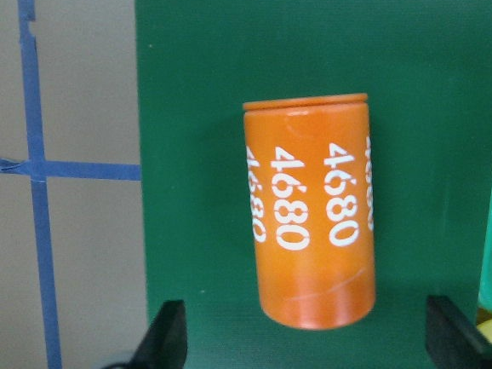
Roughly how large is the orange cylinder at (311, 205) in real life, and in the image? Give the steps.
Actual span ≈ 8.2 cm
Edges: (304, 98), (320, 328)
Apparent span = √((320 - 304)² + (328 - 98)²) = 231 px
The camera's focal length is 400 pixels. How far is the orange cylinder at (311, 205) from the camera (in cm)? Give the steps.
Depth = focal length × actual span / apparent span = 400 × 8.2 / 231 = 14.2 cm
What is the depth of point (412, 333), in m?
0.18
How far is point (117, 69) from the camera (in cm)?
23.4
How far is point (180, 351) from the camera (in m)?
0.14
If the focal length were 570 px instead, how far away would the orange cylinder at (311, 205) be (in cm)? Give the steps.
Depth = focal length × actual span / apparent span = 570 × 8.2 / 231 = 20.2 cm
